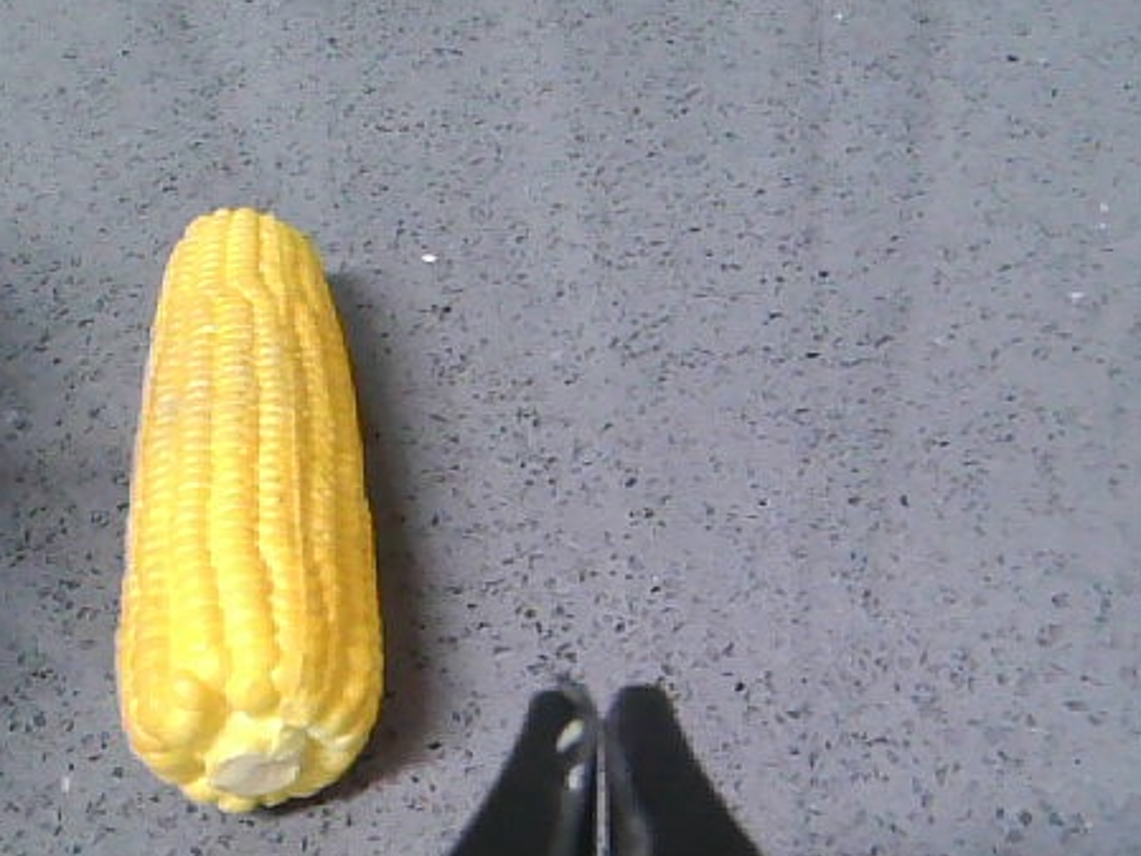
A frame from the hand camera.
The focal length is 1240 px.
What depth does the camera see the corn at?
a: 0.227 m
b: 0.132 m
a: 0.227 m

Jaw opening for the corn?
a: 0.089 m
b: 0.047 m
b: 0.047 m

